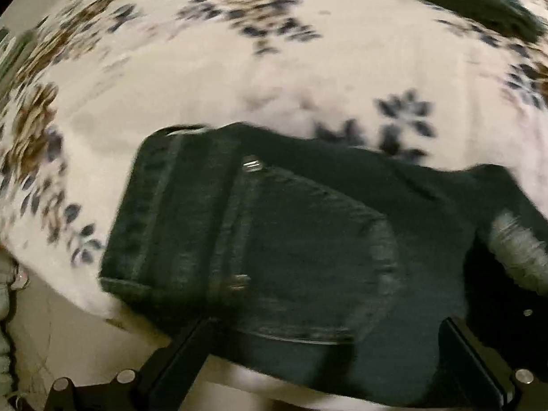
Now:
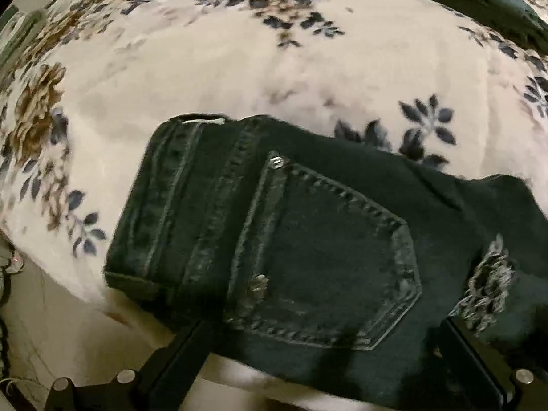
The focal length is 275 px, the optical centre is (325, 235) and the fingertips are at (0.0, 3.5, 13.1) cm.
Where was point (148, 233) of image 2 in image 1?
[136, 239]
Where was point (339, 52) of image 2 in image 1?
[315, 55]
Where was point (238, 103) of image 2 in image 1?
[218, 113]
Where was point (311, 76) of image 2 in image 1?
[288, 81]
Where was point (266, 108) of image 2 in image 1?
[244, 116]
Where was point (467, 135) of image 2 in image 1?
[447, 127]
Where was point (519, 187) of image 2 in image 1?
[503, 176]
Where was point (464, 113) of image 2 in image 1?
[443, 106]
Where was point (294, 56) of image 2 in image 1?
[271, 63]
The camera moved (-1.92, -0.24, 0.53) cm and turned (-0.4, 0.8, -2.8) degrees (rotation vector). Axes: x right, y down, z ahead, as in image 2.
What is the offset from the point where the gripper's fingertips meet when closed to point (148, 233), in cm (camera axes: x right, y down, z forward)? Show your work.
Match in image 1: (136, 239)
Lens distortion: too large to triangulate
Depth by eye ~ 16.3 cm
Right of the camera ~ -12.4 cm
Down from the camera ~ -0.2 cm
Offset = (right, down, depth) - fingertips = (-12.4, -0.2, 16.3) - (0.0, 3.5, 13.1) = (-12.4, -3.7, 3.2) cm
Would the fingertips close on that exact spot? no
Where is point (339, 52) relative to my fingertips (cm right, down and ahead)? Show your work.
Match in image 1: (315, 55)
Lens distortion: too large to triangulate
Depth by eye ~ 23.2 cm
Right of the camera ~ 1.4 cm
Down from the camera ~ -18.5 cm
Offset = (right, down, depth) - fingertips = (1.4, -18.5, 23.2) - (0.0, 3.5, 13.1) = (1.4, -22.0, 10.1) cm
Would the fingertips close on that exact spot? no
